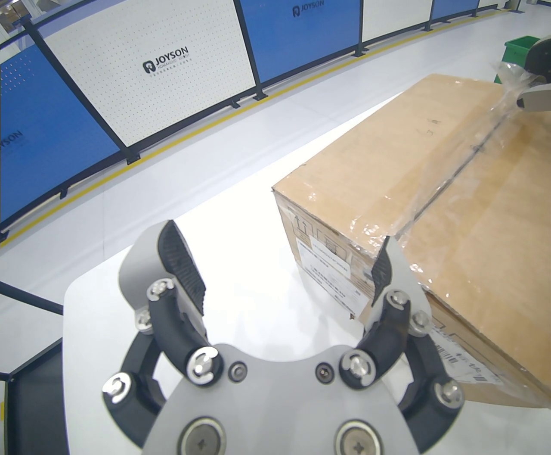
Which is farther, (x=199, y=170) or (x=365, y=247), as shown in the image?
(x=199, y=170)

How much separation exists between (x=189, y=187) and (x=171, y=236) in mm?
1619

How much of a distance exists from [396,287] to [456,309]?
0.060 meters

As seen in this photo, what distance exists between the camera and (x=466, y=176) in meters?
0.166

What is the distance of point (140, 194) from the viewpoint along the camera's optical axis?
5.360ft

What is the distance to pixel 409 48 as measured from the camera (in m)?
2.391

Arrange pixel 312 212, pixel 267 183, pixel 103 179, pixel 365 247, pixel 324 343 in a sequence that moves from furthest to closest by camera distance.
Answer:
pixel 103 179, pixel 267 183, pixel 324 343, pixel 312 212, pixel 365 247

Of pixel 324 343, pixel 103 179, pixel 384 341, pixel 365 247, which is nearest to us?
pixel 384 341

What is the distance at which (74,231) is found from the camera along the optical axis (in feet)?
5.028

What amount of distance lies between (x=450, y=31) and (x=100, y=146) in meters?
4.766

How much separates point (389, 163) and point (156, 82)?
232.0 centimetres

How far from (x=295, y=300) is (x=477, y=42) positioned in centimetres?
418.0

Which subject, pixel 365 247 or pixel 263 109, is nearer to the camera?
pixel 365 247

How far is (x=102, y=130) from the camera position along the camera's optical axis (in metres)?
1.749

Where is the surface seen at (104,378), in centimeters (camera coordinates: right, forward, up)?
(-26.1, 28.1, -22.2)

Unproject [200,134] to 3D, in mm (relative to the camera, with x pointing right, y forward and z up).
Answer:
(-810, 2033, 935)

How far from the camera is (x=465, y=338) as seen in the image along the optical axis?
0.117 metres

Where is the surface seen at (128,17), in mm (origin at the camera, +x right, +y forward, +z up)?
(-1156, 1378, 1584)

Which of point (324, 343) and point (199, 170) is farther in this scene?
point (199, 170)

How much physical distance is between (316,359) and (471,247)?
0.457 ft

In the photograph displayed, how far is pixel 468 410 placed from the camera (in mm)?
190

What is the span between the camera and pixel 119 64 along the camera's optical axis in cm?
153.4

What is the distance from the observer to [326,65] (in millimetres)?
2442
